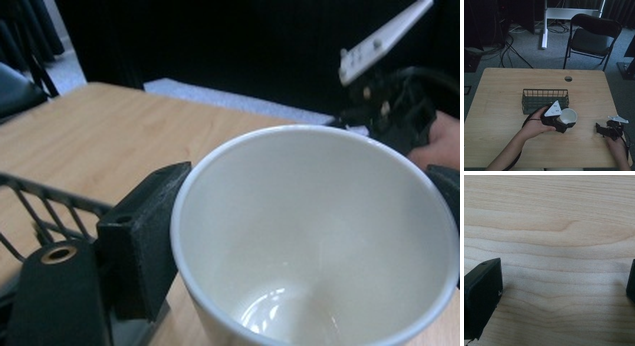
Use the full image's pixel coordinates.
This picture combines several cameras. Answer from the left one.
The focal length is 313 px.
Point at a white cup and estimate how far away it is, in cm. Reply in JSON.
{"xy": [315, 231], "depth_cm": 13.4}
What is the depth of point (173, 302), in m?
0.225
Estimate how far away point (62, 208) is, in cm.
29.3
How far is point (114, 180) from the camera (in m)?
0.322
